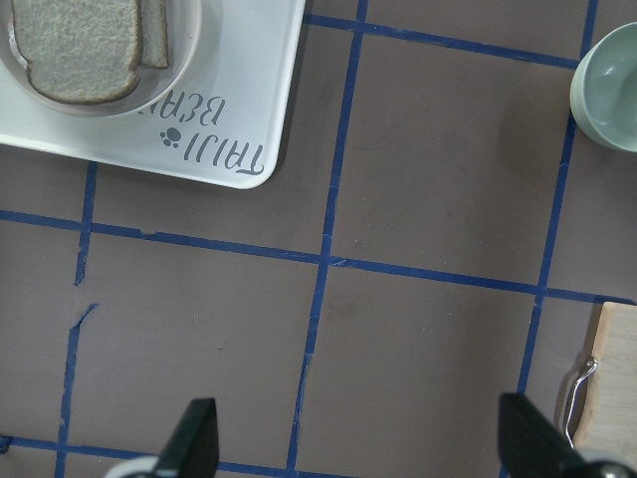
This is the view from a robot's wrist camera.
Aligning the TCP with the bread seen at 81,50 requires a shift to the left.
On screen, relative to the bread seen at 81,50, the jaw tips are lower.
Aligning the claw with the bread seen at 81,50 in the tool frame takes 23.3 centimeters left and 20.7 centimeters up.
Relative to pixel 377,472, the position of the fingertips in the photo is higher.
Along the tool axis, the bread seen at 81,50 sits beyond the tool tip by 28.2 centimeters.
